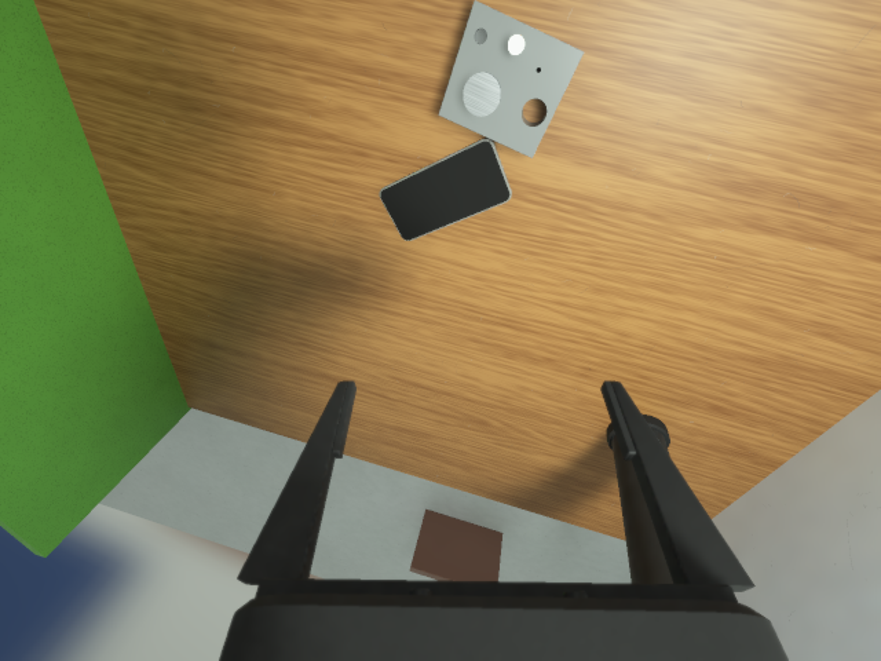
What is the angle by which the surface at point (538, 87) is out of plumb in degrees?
90
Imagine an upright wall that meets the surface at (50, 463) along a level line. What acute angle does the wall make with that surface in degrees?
0
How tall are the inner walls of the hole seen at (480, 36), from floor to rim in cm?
0.7
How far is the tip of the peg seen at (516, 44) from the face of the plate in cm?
0.9
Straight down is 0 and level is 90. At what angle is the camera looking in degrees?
39
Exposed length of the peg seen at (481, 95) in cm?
0.7
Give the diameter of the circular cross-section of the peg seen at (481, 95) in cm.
3.6
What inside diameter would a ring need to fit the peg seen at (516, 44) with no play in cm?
1.5
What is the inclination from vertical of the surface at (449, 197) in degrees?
90
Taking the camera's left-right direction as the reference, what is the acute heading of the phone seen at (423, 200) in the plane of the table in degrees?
27
